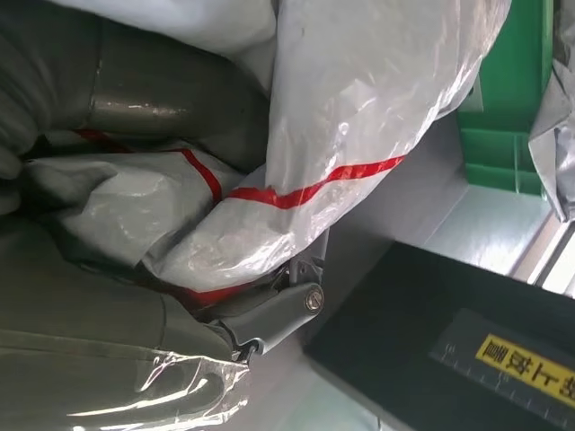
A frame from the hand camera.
Which one's nearer, the spot at pixel (438, 316) or the yellow label located at (556, 382)? The yellow label located at (556, 382).
Depth estimate for the spot at pixel (463, 152), please. 46.8 cm.
Depth of the spot at pixel (513, 146) minus depth of the spot at pixel (352, 374)? 12.2 cm.
What depth would a depth sensor at the camera report for the spot at pixel (508, 164)? 43.6 cm.
What's the range from the camera to the spot at pixel (418, 215)? 41.8 cm.
Find the depth of the spot at pixel (494, 103). 40.6 cm.
Measure how far the spot at pixel (513, 146) and the yellow label located at (556, 382) are from each other. 26.0 cm.
